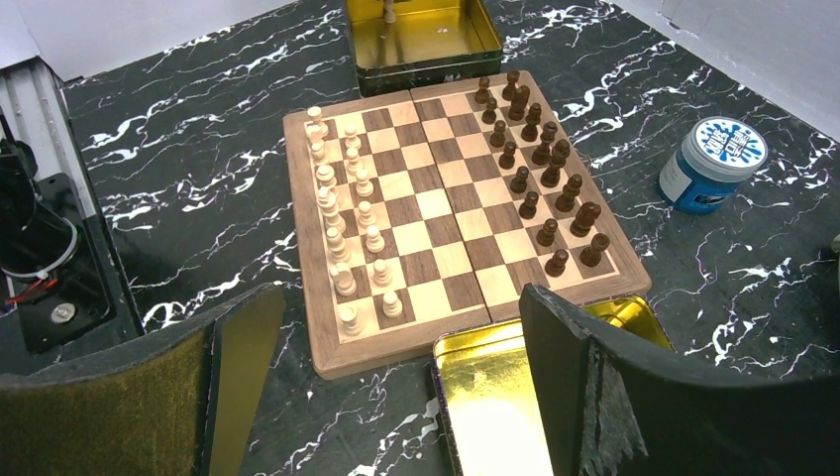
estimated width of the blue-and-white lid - 2.4 in
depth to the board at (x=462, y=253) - 14.8 in
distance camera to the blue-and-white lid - 14.9 in
